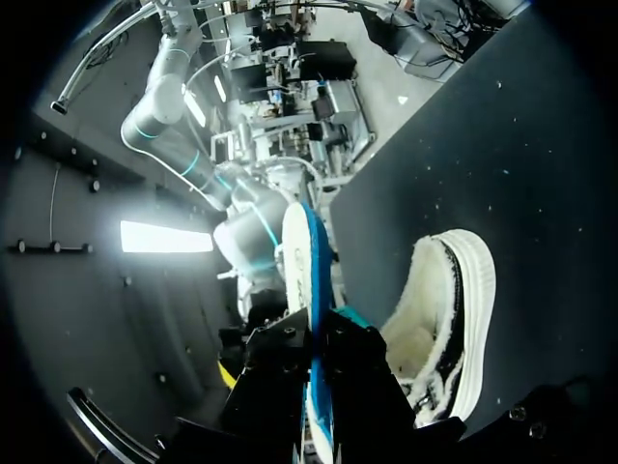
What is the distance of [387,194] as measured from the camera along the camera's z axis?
299mm

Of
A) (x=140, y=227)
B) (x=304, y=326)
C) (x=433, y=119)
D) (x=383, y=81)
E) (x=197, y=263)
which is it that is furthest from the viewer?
(x=197, y=263)

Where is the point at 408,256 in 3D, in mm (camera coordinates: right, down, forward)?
(136, 28, 271)

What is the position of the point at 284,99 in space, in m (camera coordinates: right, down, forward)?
(-0.346, -1.576, 1.923)

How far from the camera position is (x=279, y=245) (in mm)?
379

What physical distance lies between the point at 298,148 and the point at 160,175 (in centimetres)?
262.2

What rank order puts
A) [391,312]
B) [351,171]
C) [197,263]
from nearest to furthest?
[391,312] → [351,171] → [197,263]

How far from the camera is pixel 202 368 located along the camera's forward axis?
2922 millimetres

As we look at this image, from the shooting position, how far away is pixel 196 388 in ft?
8.21

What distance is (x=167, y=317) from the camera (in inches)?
98.34

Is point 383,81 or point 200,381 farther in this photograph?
point 200,381

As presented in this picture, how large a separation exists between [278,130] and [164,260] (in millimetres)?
2725

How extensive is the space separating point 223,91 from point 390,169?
19.446ft

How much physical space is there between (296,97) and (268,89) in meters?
2.33

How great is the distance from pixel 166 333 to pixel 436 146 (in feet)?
12.13

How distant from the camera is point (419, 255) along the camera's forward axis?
0.543ft

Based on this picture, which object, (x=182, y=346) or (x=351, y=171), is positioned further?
(x=182, y=346)

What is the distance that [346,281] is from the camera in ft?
2.25

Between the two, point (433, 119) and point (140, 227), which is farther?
point (140, 227)

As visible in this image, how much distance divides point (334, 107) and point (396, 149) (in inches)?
68.23

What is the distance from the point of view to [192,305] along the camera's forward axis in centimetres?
324.8

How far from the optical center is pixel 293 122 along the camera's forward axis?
191.7 cm

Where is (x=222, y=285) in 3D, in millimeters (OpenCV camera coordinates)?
(-2269, 1189, 4571)
